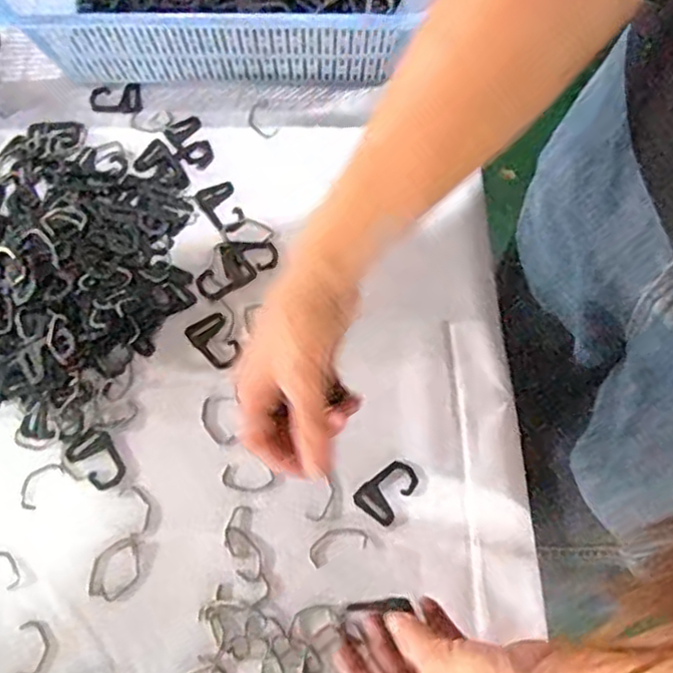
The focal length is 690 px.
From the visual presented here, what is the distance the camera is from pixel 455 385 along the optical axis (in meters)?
0.498

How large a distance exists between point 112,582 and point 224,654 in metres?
0.084

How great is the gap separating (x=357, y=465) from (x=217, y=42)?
1.075ft

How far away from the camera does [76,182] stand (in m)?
0.541

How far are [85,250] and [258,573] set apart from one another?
0.850 ft

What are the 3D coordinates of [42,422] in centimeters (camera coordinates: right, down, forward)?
(-20.1, 5.9, 47.5)

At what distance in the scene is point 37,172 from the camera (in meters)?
0.545

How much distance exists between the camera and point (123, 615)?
434 mm

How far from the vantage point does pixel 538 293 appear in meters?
0.527

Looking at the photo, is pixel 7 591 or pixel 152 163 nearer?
pixel 7 591

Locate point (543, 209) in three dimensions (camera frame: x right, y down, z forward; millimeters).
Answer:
(139, -86, 468)

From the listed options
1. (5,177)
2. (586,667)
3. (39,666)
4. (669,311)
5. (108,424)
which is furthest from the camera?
(5,177)

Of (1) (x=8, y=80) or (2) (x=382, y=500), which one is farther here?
(1) (x=8, y=80)

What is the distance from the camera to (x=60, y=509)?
45.7 cm

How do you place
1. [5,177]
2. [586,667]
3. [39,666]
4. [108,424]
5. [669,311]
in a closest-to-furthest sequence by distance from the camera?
[586,667] < [669,311] < [39,666] < [108,424] < [5,177]

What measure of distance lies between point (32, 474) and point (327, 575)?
0.207 metres

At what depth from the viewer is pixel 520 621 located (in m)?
0.434

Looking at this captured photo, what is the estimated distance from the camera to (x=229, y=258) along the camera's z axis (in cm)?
52.5

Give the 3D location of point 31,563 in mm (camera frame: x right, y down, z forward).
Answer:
(-196, 146, 446)

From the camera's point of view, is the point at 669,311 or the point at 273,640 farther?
the point at 273,640

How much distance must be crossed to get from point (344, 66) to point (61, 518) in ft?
1.292

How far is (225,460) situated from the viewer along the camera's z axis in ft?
1.542

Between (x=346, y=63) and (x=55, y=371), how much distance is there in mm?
321
